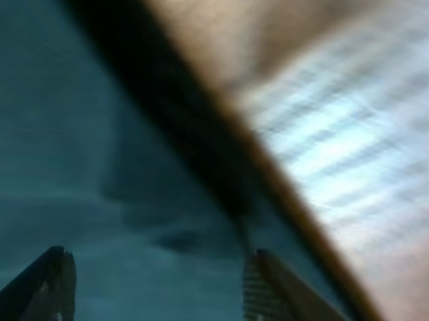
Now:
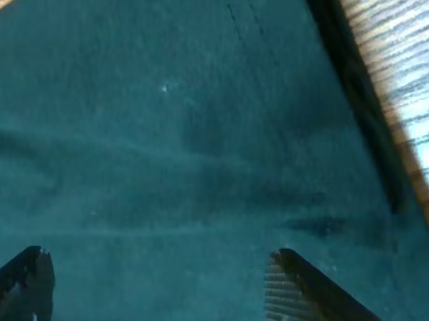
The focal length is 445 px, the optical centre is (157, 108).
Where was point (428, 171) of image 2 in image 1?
[278, 160]
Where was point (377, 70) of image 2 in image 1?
[202, 64]
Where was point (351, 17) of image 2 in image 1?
[160, 10]
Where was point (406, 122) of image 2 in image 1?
[244, 114]
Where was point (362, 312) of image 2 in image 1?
on the gripper
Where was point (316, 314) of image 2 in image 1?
on the gripper
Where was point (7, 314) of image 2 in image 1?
on the gripper
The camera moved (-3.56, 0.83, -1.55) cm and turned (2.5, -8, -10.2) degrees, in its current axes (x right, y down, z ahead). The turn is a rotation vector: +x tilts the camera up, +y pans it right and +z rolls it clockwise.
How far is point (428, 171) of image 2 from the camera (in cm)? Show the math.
Match in image 1: (278, 160)
Lens distortion: small
With the camera's turn undone = (278, 160) rotated by (-2.5, 8, 10.2) degrees = (335, 210)
Disparity in x = 335 - 428 = -93 px
Pixels from centre = 335 - 157 = 178 px
Depth = (focal length * move right - pixels from centre * move ahead) / disparity = (445 * (-3.56) - 178 * (-1.55)) / (-93) = (-1584.2 - (-275.9)) / (-93) = -1308.3 / (-93) = 14.1 cm
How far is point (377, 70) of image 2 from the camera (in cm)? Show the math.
Match in image 1: (202, 64)
Lens distortion: small
With the camera's turn undone = (202, 64) rotated by (-2.5, 8, 10.2) degrees = (271, 97)
Disparity in x = 271 - 377 = -106 px
Pixels from centre = 271 - 157 = 114 px
Depth = (focal length * move right - pixels from centre * move ahead) / disparity = (445 * (-3.56) - 114 * (-1.55)) / (-106) = (-1584.2 - (-176.7)) / (-106) = -1407.5 / (-106) = 13.3 cm
